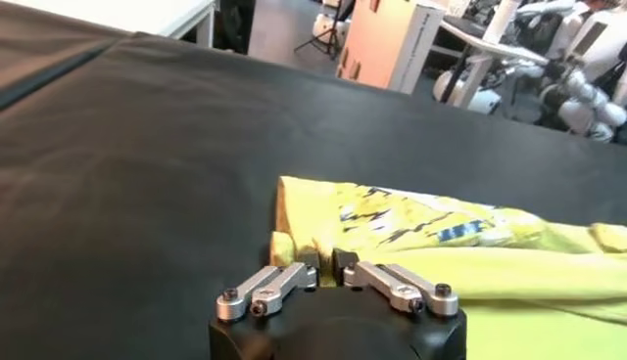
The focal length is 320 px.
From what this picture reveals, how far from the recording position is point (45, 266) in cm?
19.8

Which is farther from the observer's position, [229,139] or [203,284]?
[229,139]

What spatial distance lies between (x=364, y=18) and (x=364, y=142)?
1.29 m

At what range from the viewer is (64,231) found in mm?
220

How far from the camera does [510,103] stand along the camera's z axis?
3.54 meters

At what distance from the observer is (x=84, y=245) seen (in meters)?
0.22

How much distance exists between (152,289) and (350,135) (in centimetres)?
29.9

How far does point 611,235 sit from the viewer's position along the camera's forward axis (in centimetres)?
32.4

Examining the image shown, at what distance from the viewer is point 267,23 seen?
364.6cm

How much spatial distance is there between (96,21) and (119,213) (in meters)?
0.46

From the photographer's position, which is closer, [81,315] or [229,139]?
[81,315]

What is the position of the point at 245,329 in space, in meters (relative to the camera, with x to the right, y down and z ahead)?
(-0.031, 0.067, 0.144)

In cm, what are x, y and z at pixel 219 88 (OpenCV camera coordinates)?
(-12.9, -12.7, 44.0)

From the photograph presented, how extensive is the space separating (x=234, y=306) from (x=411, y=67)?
1.21m

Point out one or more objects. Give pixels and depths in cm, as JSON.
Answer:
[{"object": "shirt", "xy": [490, 264], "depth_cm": 26.1}]

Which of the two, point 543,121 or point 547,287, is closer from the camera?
point 547,287

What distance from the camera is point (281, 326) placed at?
0.15 meters

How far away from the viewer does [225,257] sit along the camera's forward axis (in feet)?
0.78
